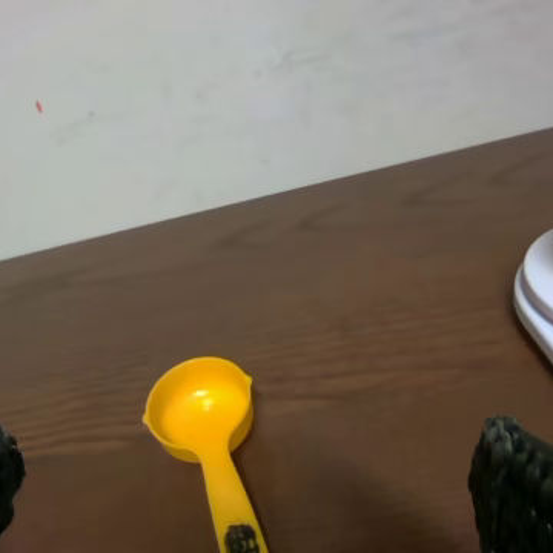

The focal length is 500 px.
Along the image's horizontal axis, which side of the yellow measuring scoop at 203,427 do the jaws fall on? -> Right
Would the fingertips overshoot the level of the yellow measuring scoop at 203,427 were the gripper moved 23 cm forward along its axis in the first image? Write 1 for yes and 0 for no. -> 1
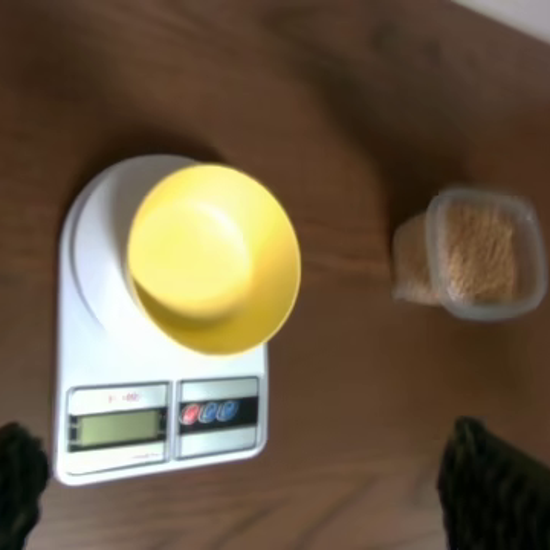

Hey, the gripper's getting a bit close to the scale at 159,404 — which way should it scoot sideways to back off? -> Right
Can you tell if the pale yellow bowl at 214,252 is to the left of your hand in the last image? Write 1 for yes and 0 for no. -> 1
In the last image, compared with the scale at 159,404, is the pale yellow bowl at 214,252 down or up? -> Up
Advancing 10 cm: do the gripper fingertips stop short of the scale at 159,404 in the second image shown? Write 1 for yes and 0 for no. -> 1
